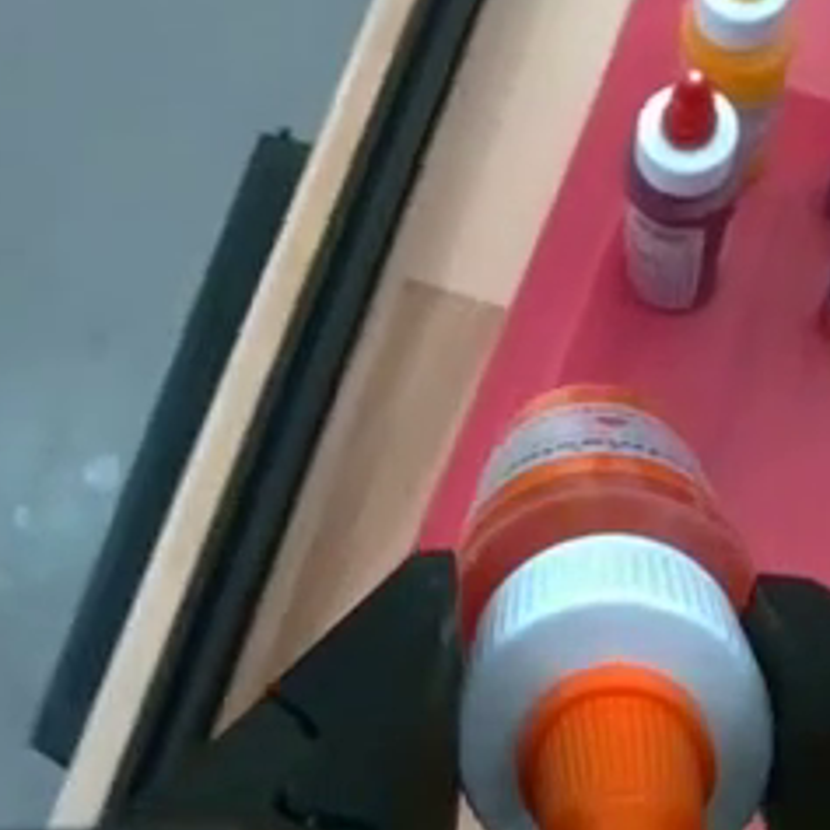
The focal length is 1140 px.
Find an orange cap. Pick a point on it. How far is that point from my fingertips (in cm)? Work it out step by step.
Where the fingertips would meet: at (619, 611), depth ≈ 11.0 cm
Orange cap: at (618, 751), depth ≈ 8.4 cm
Ahead = object depth - fingertip depth = 8.4 - 11.0 = -2.6 cm
Right of the fingertips ≈ -0.2 cm
Down from the fingertips ≈ 0.6 cm
Straight-line distance = sqrt(ahead^2 + right^2 + down^2) = sqrt((-2.6)^2 + (-0.2)^2 + 0.6^2) = 2.7 cm
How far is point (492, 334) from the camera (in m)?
0.400
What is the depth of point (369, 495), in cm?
38.8
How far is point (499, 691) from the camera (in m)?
0.093
